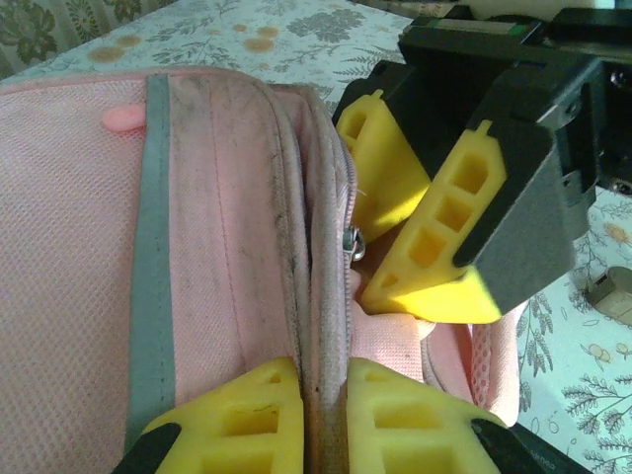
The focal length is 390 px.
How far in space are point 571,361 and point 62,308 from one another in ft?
0.94

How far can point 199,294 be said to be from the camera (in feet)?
0.35

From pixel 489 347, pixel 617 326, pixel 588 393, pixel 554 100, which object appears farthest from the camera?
pixel 617 326

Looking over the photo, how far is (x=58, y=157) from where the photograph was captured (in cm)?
13.3

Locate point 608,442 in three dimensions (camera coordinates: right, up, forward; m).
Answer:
(0.168, -0.119, 0.222)

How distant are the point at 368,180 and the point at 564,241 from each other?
0.07 metres

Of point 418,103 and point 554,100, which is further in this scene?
point 418,103

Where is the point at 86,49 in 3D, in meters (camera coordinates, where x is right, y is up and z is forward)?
(-0.277, 0.224, 0.453)

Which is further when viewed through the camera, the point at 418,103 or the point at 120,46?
the point at 120,46

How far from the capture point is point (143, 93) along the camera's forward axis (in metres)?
0.15

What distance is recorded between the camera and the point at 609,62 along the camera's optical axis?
93 mm

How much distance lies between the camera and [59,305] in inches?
4.15

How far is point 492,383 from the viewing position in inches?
5.25

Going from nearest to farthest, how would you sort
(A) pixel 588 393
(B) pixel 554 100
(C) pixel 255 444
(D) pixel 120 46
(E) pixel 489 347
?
(C) pixel 255 444, (B) pixel 554 100, (E) pixel 489 347, (A) pixel 588 393, (D) pixel 120 46

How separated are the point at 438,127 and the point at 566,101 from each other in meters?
0.06

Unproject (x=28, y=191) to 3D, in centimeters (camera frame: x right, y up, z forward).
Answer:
(-9.5, 1.5, 12.4)

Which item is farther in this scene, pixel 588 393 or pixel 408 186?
pixel 588 393

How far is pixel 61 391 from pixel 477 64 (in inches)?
5.69

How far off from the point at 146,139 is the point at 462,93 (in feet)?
0.37

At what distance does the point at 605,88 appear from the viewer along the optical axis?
0.317 ft

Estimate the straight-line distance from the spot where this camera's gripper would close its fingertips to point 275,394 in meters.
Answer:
0.02

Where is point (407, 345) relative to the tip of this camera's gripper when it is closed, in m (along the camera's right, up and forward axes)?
(0.023, 0.004, 0.016)

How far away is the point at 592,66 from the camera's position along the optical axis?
9.1 cm

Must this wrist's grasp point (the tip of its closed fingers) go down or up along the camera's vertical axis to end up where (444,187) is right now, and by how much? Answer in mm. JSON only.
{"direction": "up", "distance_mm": 48}

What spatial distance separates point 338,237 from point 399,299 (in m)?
0.03

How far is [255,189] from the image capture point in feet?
0.41

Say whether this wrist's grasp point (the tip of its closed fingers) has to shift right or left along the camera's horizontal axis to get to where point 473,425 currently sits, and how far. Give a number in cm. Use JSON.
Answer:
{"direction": "right", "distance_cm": 2.3}
